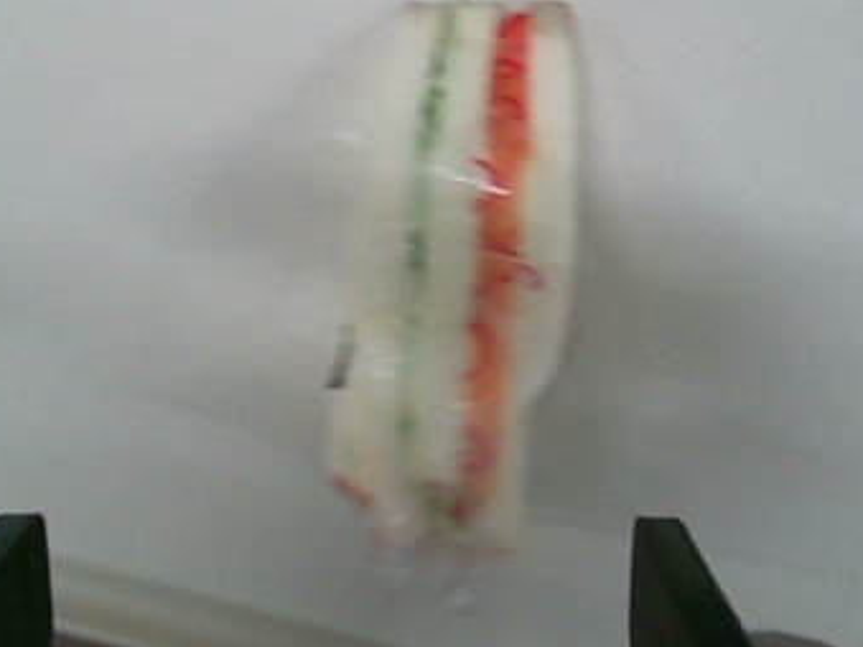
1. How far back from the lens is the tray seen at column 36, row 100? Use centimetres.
Roughly 28.9 centimetres.
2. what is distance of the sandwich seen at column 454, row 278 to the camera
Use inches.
Roughly 10.0 inches.
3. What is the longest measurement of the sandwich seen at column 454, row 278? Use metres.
Roughly 0.148 metres.
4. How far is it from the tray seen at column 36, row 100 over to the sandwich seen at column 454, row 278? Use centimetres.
Roughly 13.6 centimetres.
